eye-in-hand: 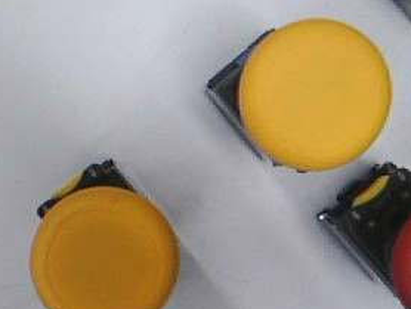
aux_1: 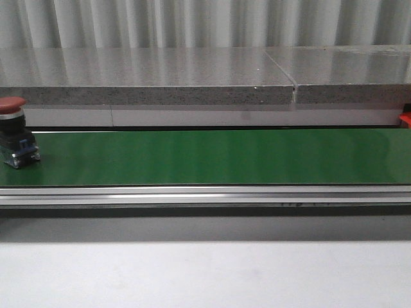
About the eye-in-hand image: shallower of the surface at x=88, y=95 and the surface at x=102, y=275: surface at x=102, y=275
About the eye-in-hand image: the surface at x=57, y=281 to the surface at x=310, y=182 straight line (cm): 11.4
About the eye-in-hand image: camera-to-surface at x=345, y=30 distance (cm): 18.6
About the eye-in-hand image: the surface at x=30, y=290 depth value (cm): 25.5
